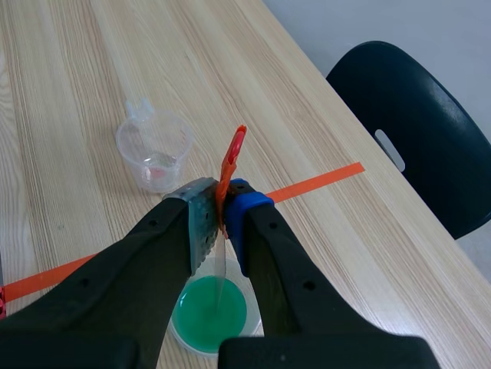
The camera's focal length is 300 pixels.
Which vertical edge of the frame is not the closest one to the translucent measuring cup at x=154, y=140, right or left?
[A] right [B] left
[A]
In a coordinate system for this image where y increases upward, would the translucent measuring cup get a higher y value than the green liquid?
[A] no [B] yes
[B]
